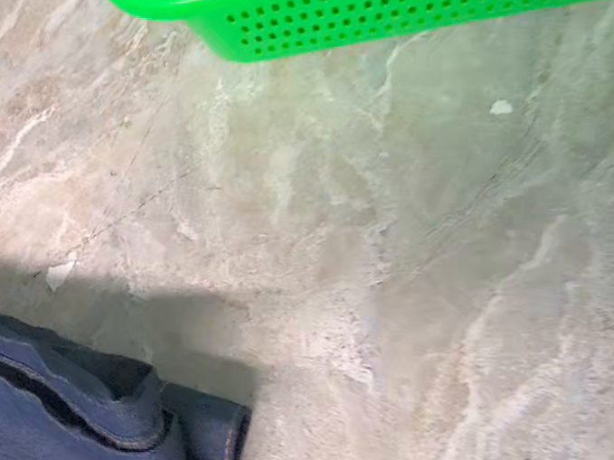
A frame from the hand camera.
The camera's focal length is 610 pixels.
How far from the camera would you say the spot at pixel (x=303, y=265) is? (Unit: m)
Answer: Around 0.323 meters
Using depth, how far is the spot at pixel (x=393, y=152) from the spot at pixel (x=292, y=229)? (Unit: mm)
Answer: Around 60 millimeters
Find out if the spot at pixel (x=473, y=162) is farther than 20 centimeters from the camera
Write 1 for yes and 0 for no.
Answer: 1
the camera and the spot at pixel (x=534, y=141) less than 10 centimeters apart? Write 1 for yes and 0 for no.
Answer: 0
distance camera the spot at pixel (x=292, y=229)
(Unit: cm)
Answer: Around 33.1 centimeters
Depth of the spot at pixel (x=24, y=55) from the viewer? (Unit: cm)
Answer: Around 41.5 centimeters
